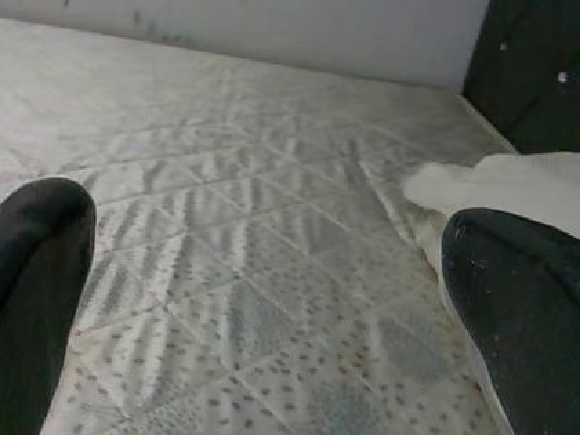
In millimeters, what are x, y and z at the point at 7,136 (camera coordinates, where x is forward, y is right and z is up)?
(770, -409, 118)

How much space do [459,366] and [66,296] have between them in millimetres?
520

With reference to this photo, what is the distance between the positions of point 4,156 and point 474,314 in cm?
75.1

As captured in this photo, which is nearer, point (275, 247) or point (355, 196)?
point (275, 247)

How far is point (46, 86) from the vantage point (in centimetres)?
97.6

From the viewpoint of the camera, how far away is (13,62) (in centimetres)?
105.8

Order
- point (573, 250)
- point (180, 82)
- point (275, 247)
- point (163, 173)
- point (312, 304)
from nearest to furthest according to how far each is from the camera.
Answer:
point (573, 250) → point (312, 304) → point (275, 247) → point (163, 173) → point (180, 82)

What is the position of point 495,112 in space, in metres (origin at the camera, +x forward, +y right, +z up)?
(1.235, 0.439, 0.228)

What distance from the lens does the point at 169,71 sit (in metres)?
1.187

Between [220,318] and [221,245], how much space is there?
0.125 metres

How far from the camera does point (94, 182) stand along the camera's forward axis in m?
0.702

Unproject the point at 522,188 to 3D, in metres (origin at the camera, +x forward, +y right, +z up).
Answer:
(0.605, 0.241, 0.031)

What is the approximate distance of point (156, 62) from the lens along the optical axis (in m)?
1.222

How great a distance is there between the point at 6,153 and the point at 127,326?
379mm

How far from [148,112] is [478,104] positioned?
776 millimetres

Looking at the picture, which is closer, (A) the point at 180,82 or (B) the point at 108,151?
(B) the point at 108,151

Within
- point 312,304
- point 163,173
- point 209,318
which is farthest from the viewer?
point 163,173

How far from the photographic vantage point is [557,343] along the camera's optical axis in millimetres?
76

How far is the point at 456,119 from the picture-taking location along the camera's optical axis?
124.8 centimetres

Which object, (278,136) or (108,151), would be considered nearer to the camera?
(108,151)

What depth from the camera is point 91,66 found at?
3.675 feet

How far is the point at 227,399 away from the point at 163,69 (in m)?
0.904

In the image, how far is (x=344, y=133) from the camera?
3.428 ft
